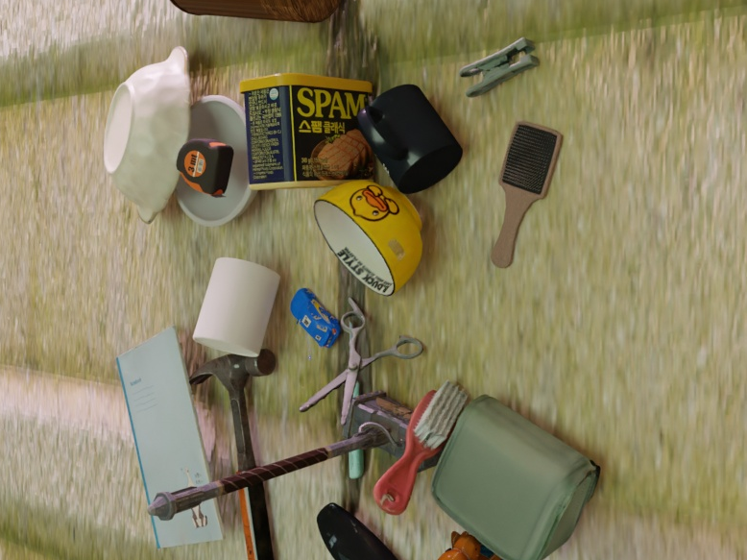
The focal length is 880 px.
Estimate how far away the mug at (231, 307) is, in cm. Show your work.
Edge pixels: (250, 261), (224, 353)
Physical size parallel to the image plane ≈ 10.7 cm
Size in the image = √((250 - 224)² + (353 - 261)²) = 96 px
Depth = focal length × physical size / size in the image = 880 × 10.7 / 96 = 98.1 cm
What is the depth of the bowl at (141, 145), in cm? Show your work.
Edge pixels: (183, 46), (140, 218)
Physical size parallel to the image plane ≈ 21.0 cm
Size in the image = √((183 - 140)² + (218 - 46)²) = 177 px
Depth = focal length × physical size / size in the image = 880 × 21.0 / 177 = 104.4 cm
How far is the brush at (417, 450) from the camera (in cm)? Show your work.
Edge pixels: (453, 381), (385, 512)
Physical size parallel to the image plane ≈ 12.9 cm
Size in the image = √((453 - 385)² + (512 - 381)²) = 148 px
Depth = focal length × physical size / size in the image = 880 × 12.9 / 148 = 76.7 cm
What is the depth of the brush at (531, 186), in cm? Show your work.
Edge pixels: (540, 126), (498, 267)
Physical size parallel to the image plane ≈ 13.4 cm
Size in the image = √((540 - 498)² + (267 - 126)²) = 147 px
Depth = focal length × physical size / size in the image = 880 × 13.4 / 147 = 80.2 cm
